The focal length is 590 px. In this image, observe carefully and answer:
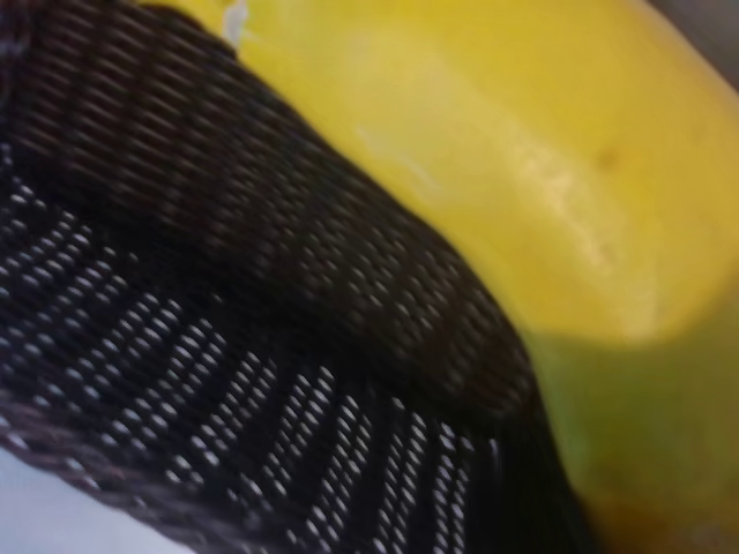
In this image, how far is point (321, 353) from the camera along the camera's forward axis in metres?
0.29

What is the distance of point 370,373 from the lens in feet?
0.94

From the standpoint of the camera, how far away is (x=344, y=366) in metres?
0.29

